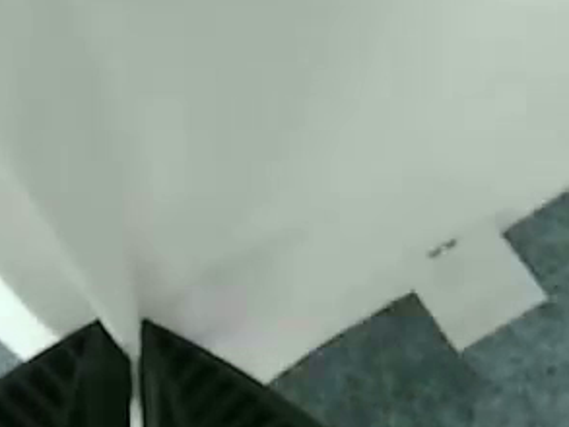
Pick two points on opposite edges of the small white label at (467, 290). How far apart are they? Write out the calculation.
Actual size ≈ 2.1 cm
Edge pixels: (431, 315), (518, 256)
Size in the image = sqrt((518 - 431)^2 + (315 - 256)^2) = 105 px
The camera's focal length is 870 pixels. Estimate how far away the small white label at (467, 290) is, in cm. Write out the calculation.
Depth = focal length * actual size / size in the image = 870 * 2.1 / 105 = 17.4 cm
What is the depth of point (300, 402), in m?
0.192
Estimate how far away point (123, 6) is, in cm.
14.5
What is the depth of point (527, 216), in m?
0.172
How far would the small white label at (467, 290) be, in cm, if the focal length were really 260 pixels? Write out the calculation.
Depth = focal length * actual size / size in the image = 260 * 2.1 / 105 = 5.2 cm
